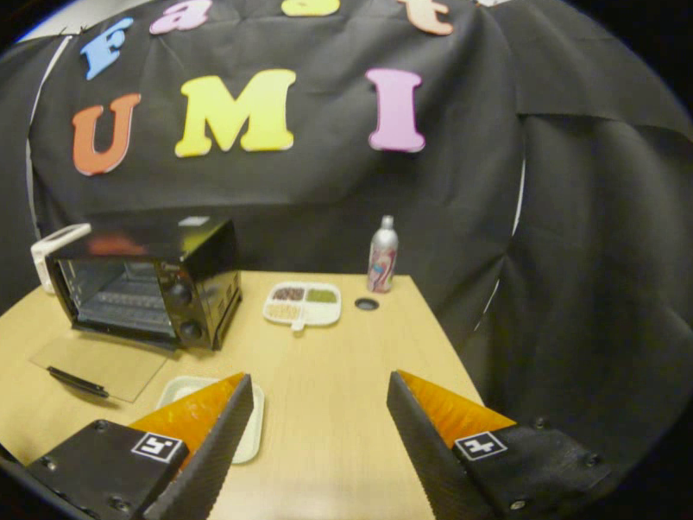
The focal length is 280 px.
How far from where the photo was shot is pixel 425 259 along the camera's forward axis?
841mm

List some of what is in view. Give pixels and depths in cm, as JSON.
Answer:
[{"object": "bottle", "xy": [382, 255], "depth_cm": 62.8}, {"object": "oven", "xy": [151, 288], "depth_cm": 50.7}, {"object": "dark cap", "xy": [367, 303], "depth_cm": 61.5}, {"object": "tray", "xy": [255, 423], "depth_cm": 29.0}, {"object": "divided snack dish", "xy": [304, 302], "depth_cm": 58.3}]

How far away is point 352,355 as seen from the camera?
448 millimetres

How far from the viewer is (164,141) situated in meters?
0.603

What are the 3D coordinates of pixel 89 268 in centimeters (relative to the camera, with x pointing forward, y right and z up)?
(38.9, -52.9, -1.3)

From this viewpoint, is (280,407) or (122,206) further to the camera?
(122,206)

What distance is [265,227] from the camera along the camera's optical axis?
0.753 meters

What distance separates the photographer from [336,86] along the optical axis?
62.1cm

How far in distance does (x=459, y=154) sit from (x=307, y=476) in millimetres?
889

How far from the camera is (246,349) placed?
440 millimetres

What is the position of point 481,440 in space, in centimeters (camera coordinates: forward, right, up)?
(6.7, 4.8, -6.8)

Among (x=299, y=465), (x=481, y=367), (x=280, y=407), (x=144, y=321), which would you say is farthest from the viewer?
(x=481, y=367)

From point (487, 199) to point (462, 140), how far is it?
0.217 metres

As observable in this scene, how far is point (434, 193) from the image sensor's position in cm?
76.4

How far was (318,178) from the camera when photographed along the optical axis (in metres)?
0.716

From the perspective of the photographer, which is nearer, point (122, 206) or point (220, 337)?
point (220, 337)

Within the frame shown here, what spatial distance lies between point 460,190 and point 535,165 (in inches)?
11.01

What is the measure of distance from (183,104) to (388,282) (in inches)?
31.77
